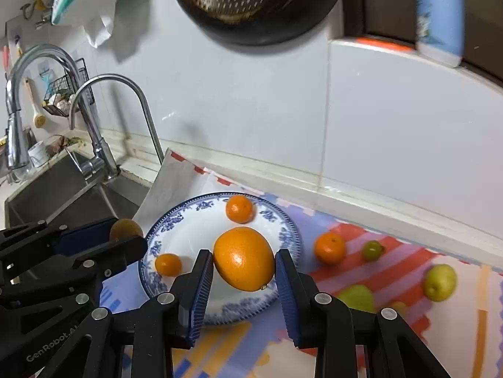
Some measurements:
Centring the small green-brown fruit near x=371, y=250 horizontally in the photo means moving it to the left.
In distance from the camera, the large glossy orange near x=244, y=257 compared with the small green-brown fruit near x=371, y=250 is closer.
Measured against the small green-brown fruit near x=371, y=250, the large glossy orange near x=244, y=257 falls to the left in the image.
